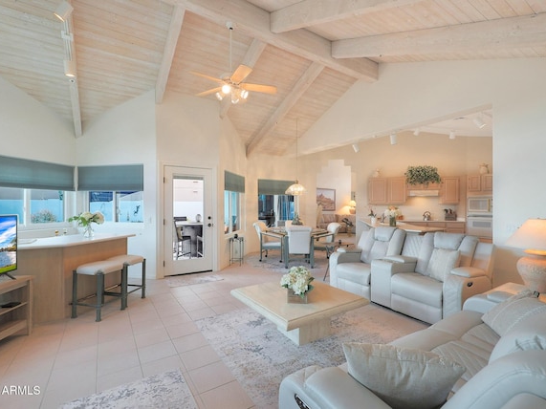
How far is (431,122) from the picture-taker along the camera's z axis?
4.51 m

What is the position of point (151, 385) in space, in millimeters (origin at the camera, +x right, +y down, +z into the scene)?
(-930, 1390, 2129)

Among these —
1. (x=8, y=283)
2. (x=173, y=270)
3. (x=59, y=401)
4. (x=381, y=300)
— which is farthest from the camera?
(x=173, y=270)

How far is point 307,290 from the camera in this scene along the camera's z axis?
8.62 feet

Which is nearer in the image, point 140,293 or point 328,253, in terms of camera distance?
point 140,293

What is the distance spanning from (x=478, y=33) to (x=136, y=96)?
5.19 meters

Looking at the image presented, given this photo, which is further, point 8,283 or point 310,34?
point 310,34

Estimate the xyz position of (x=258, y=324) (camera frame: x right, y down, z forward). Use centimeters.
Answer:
(-16, 138, 318)

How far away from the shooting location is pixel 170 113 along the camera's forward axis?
5.14m

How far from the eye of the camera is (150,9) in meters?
3.51

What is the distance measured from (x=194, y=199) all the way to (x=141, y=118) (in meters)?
1.74

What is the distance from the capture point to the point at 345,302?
2.65 metres

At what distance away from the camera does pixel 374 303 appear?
12.4ft

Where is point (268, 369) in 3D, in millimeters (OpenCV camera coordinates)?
(-38, 1386, 2316)

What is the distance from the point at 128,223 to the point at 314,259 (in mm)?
4016

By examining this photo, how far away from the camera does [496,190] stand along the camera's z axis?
3633mm

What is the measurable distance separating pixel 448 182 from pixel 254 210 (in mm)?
5505

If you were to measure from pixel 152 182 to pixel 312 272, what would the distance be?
3513 millimetres

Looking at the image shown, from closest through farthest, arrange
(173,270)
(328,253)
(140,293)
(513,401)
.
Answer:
(513,401) → (140,293) → (173,270) → (328,253)

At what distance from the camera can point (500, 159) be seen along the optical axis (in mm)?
3596

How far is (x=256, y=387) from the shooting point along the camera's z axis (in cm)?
210

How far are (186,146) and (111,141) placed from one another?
4.55 feet

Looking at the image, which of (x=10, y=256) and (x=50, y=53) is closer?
(x=10, y=256)
